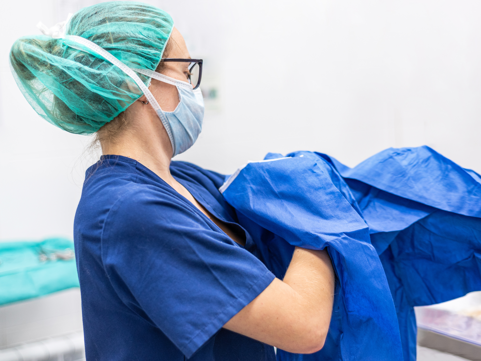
### What's the camera depth reading for the blue face mask near (181,115)?
83.5 centimetres

### How far into the scene is the green surgical cap near (86,73), counting from the camera?
75.2 centimetres

### Looking at this picture, how long is the green surgical cap near (86,73)?
22.1 centimetres

